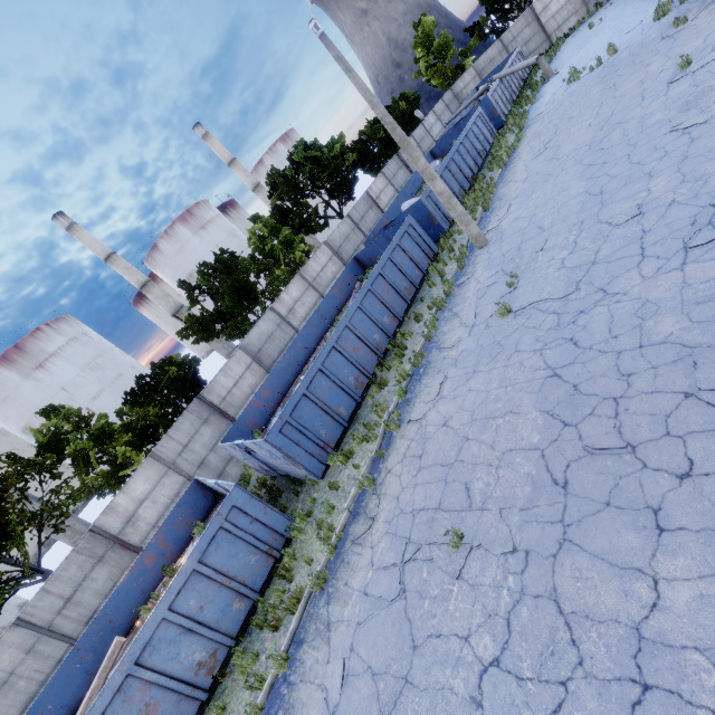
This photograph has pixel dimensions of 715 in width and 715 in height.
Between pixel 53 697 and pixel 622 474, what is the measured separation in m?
14.5

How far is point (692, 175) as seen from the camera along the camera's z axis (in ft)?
26.2

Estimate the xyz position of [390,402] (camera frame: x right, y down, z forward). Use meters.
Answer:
(1.01, 1.39, 10.95)

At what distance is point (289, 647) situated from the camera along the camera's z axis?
734cm

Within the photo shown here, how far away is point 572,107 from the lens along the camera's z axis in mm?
16859

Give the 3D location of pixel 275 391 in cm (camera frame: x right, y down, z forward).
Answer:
(-343, 142, 1492)

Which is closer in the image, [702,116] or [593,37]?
[702,116]

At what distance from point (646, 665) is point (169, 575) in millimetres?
11680

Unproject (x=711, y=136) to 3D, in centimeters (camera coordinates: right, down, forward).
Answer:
(831, -518, 840)

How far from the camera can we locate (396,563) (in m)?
6.78

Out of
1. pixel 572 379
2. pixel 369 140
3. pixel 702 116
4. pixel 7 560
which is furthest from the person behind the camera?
pixel 369 140

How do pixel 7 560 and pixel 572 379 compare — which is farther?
pixel 7 560

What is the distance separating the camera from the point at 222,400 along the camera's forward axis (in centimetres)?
1608

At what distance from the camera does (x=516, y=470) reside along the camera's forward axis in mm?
6266

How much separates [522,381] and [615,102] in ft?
44.7

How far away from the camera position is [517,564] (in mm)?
5230

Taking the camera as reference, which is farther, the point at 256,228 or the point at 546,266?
the point at 256,228

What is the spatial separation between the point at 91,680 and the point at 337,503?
851cm

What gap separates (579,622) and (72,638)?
15270mm

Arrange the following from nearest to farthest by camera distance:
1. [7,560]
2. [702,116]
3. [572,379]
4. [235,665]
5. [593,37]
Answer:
[572,379]
[235,665]
[702,116]
[7,560]
[593,37]

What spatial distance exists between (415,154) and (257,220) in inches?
608

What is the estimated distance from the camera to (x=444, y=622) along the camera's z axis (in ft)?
17.9

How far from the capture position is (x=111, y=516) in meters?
13.0
